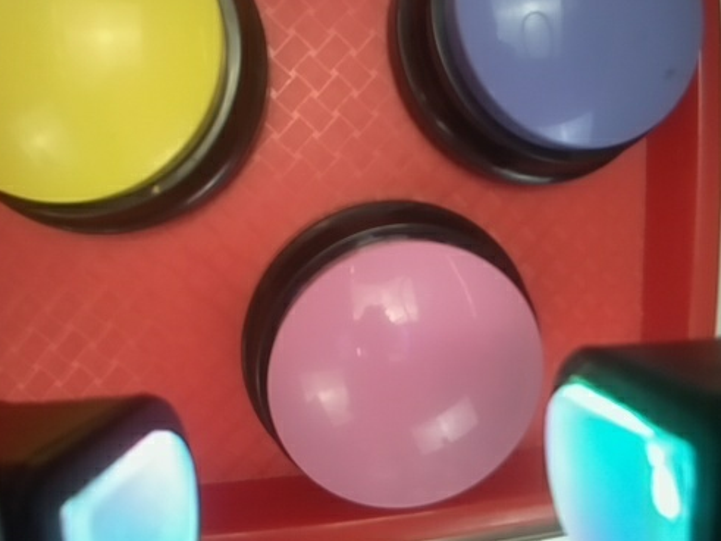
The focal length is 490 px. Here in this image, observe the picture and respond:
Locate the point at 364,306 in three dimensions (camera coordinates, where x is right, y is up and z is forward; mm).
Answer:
(1, -9, 116)

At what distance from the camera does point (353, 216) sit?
0.131 meters

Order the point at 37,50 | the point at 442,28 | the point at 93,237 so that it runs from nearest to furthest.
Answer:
the point at 37,50 < the point at 442,28 < the point at 93,237

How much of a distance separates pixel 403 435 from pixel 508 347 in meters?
0.035

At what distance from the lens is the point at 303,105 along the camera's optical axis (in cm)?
13.6

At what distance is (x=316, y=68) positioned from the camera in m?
0.135

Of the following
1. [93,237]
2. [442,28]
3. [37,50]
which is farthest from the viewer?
[93,237]

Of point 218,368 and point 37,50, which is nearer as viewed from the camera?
point 37,50

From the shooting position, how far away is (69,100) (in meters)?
0.098

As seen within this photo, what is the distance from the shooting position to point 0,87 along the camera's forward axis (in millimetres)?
95

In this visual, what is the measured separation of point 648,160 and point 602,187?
0.018 m

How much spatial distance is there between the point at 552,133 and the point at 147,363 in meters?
0.129

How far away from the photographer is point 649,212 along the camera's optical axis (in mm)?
154

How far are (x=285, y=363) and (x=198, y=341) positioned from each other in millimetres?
42

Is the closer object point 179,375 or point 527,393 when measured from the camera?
point 527,393

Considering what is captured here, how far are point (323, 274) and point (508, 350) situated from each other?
5.1 cm

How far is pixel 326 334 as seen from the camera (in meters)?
0.116

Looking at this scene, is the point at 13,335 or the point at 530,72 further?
the point at 13,335

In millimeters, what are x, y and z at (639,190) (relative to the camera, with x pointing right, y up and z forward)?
(92, 26, 154)

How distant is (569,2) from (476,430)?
0.108 metres

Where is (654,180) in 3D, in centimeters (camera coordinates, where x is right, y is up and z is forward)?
(9.6, 2.9, 15.1)

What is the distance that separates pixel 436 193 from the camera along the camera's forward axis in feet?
0.476

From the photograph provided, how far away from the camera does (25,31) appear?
93 millimetres
